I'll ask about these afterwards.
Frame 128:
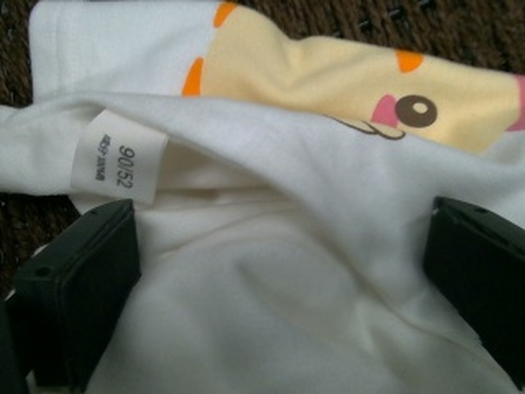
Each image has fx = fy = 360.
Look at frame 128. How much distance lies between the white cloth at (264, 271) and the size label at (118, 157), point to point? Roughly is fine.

5 centimeters

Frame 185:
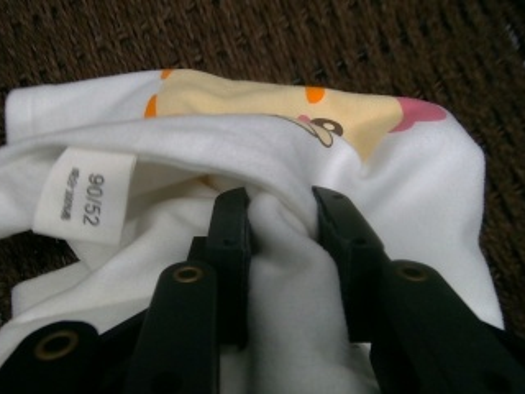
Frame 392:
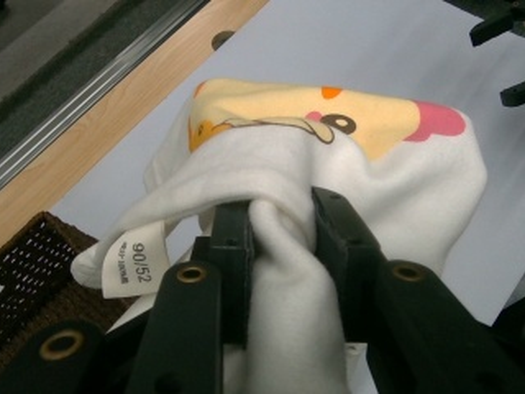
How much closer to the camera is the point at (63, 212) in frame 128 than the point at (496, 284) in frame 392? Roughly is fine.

30 centimeters

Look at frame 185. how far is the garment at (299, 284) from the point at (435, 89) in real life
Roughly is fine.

13 centimeters

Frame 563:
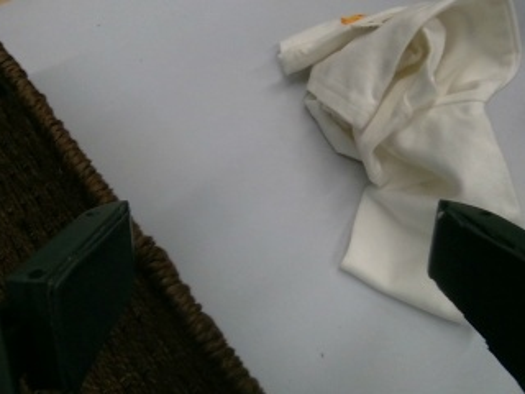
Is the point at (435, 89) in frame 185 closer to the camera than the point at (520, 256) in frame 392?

Yes

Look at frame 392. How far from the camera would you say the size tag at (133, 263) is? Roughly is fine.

12 centimeters

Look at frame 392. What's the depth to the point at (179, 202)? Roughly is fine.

11 centimeters

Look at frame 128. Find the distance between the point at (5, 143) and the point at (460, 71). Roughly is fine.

13 centimeters

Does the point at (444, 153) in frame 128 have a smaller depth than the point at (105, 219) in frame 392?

Yes

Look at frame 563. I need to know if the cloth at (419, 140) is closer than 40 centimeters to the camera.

Yes

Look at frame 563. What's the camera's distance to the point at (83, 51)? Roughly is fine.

30 centimeters

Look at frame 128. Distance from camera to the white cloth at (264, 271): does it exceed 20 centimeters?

No

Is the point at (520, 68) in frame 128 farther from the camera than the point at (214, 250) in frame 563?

No

